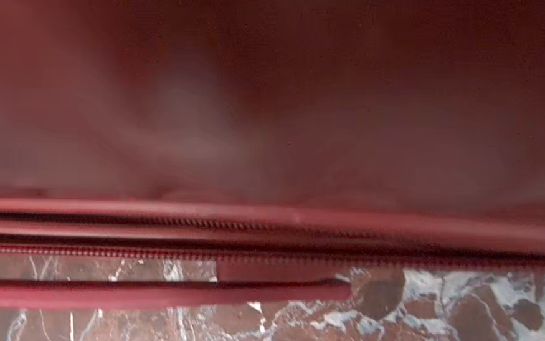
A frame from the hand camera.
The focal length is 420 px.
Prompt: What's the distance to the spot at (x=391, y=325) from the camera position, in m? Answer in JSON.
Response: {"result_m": 0.233}

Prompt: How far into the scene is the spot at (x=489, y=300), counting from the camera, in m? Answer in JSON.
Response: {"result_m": 0.235}

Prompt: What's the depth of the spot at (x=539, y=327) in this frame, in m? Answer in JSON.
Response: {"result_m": 0.234}

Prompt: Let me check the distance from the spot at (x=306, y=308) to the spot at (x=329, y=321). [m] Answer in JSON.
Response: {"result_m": 0.014}

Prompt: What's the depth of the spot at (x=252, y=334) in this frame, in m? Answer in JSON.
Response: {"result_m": 0.230}

